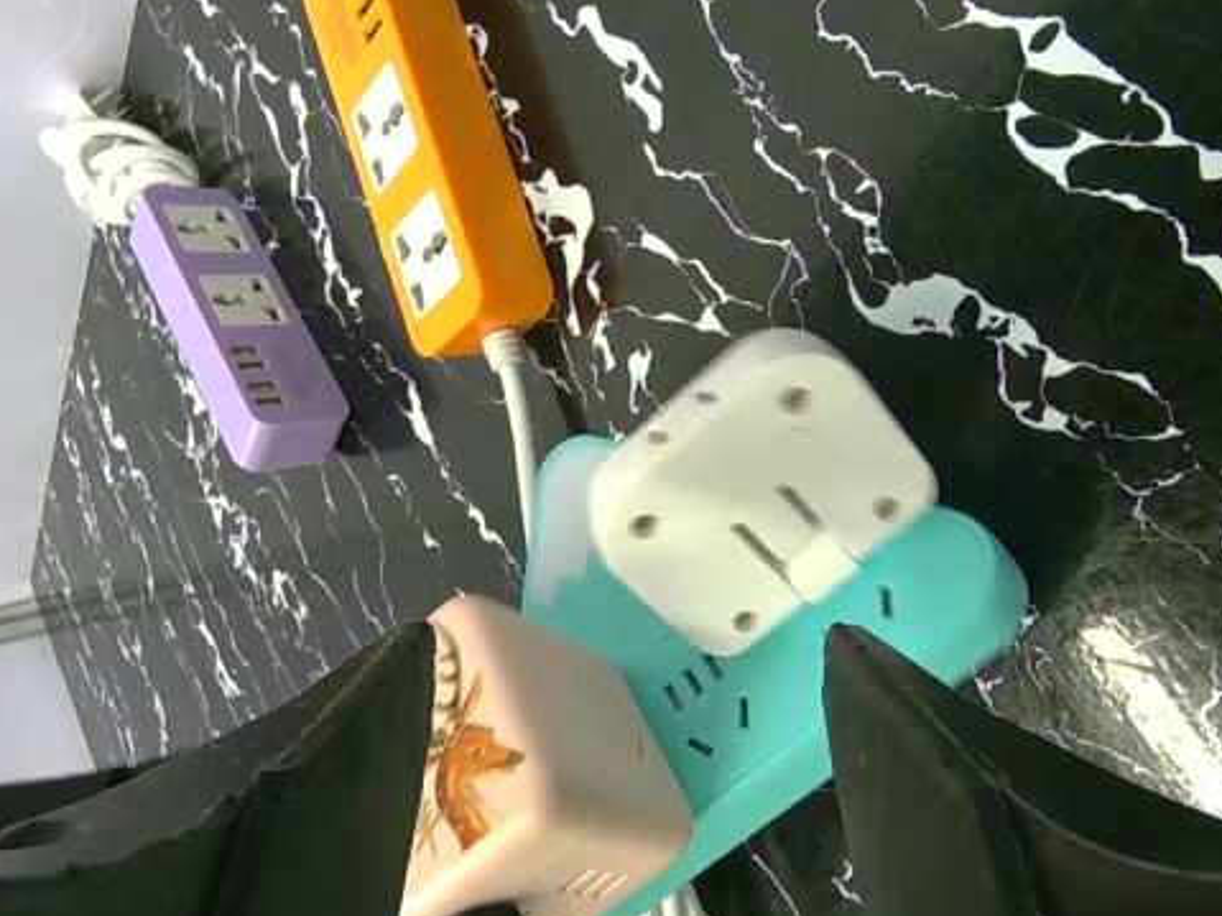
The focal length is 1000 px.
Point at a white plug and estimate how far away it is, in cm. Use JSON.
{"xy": [771, 475], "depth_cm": 19.1}
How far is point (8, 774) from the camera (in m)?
0.946
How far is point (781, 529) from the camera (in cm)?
19.7
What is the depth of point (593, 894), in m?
0.213
